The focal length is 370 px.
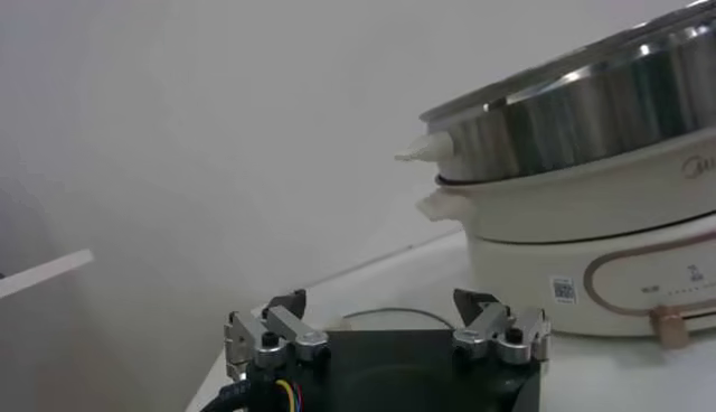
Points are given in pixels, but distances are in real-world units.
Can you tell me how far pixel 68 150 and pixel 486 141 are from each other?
67.7 cm

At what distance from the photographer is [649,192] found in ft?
0.796

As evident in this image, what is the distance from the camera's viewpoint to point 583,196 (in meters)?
0.259

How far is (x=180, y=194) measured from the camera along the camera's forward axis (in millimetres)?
648

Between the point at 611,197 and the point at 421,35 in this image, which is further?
the point at 421,35

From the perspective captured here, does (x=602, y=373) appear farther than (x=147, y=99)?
No

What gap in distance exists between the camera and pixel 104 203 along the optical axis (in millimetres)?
638

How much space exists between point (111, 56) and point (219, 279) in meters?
0.415

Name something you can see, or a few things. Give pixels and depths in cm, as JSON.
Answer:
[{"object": "steamer", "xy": [593, 224], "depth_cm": 26.2}]

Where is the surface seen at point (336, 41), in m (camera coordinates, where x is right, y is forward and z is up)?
(-0.038, 0.625, 0.288)

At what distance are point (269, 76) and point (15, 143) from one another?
1.426 ft

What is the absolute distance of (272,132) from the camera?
64.3 cm

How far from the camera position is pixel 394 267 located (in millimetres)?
626

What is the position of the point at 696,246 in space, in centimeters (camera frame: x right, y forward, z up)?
(22.3, 24.1, -2.3)

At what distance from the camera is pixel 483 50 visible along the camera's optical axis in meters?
0.647

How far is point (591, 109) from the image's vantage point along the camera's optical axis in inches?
9.47

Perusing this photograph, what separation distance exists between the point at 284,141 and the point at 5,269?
0.533 metres

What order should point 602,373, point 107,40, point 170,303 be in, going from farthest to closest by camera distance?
point 170,303 → point 107,40 → point 602,373
